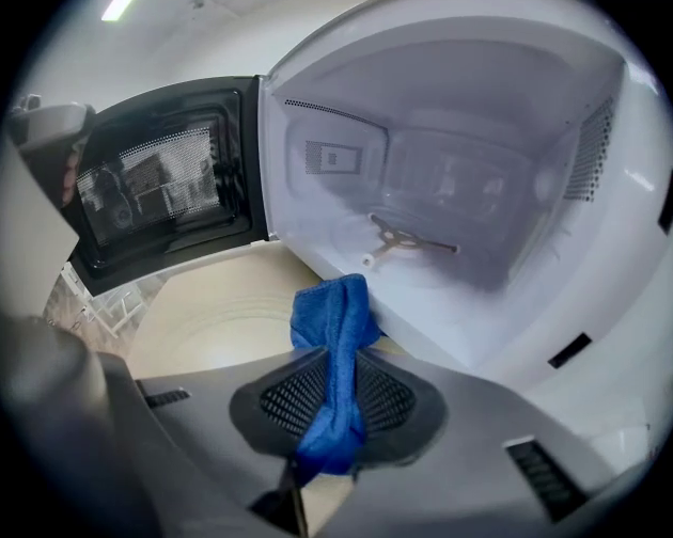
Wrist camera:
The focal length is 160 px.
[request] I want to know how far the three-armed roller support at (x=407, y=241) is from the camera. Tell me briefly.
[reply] 22.0 cm or so.
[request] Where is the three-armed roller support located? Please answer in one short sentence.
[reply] The three-armed roller support is on the floor of the microwave's interior.
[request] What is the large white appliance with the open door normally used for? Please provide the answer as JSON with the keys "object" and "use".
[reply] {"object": "microwave oven", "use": "heating or cooking food"}
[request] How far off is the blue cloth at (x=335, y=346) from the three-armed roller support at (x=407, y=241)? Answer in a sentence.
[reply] That's roughly 18.1 cm.
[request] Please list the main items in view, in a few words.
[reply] Microwave, blue cloth, gripper, roller support, table
